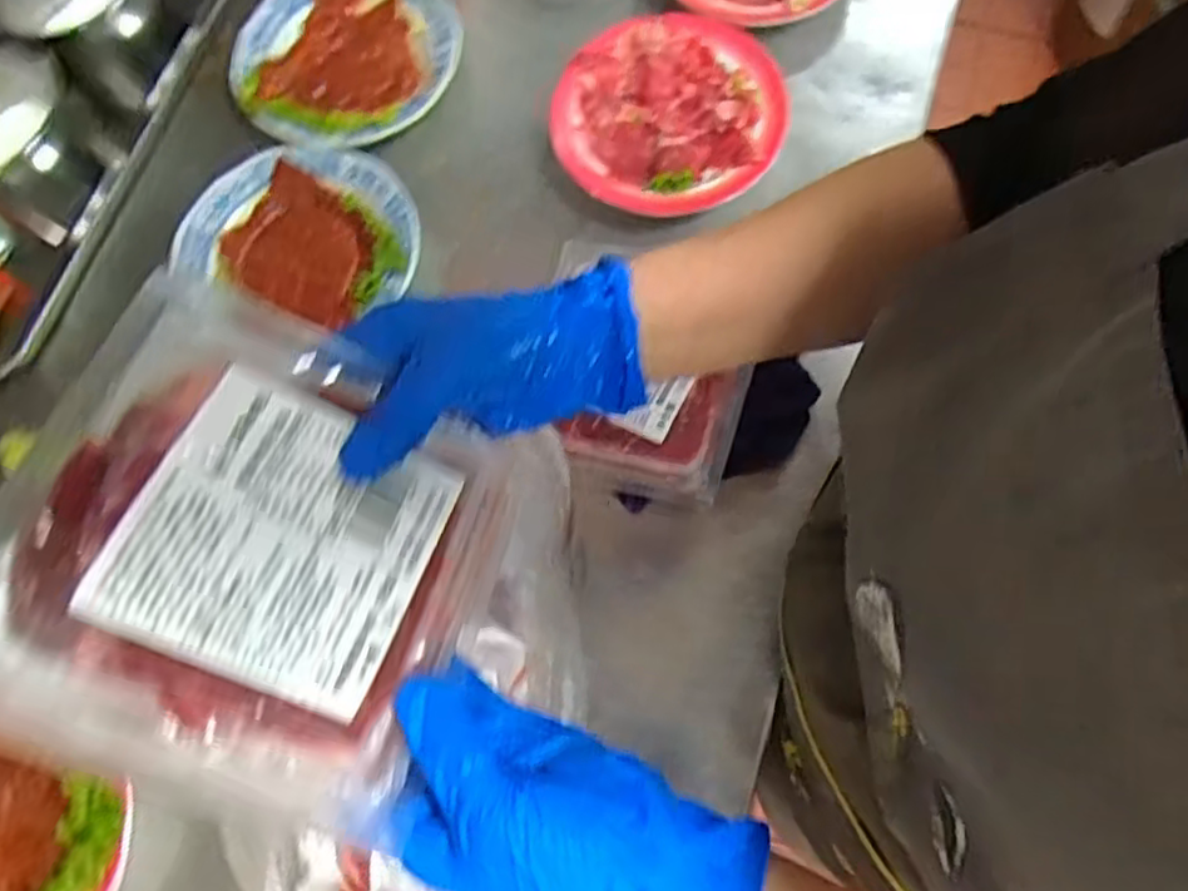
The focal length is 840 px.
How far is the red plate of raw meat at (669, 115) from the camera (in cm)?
61.5
